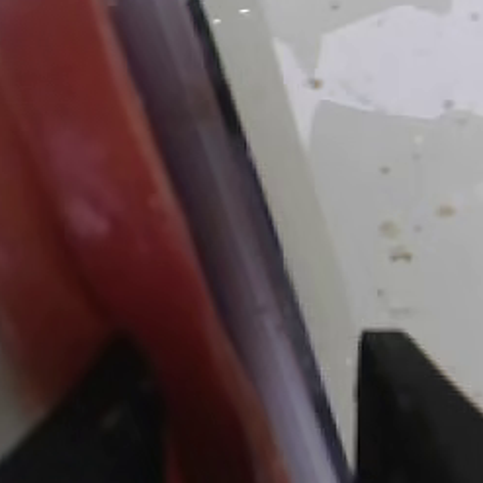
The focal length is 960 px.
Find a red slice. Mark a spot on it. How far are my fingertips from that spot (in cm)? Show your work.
Where the fingertips would meet: at (262, 400), depth ~ 12.1 cm
Red slice: at (63, 77), depth ~ 10.2 cm
Ahead = object depth - fingertip depth = 10.2 - 12.1 = -1.9 cm
Right of the fingertips ~ -2.1 cm
Down from the fingertips ~ -3.9 cm
Straight-line distance = sqrt(ahead**2 + right**2 + down**2) = sqrt((-1.9)**2 + (-2.1)**2 + (-3.9)**2) = 4.8 cm
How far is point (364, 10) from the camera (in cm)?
15.6
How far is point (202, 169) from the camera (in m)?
0.166
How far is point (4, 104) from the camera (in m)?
0.107
